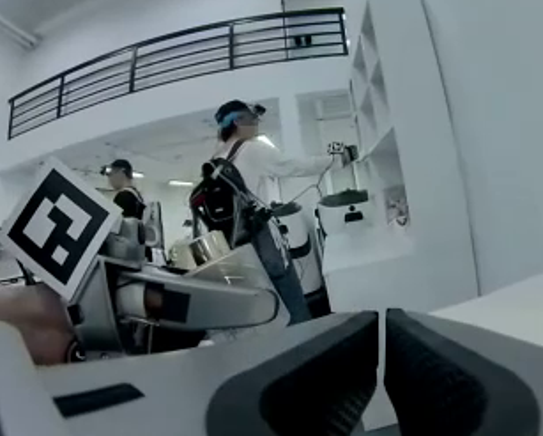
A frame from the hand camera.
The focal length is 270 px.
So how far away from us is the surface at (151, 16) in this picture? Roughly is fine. 394 cm
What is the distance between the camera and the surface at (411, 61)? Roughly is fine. 85 cm
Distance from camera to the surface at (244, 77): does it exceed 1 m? yes
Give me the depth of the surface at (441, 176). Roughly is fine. 85 cm
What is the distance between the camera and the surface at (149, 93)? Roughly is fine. 364 cm
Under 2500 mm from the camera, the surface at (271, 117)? no
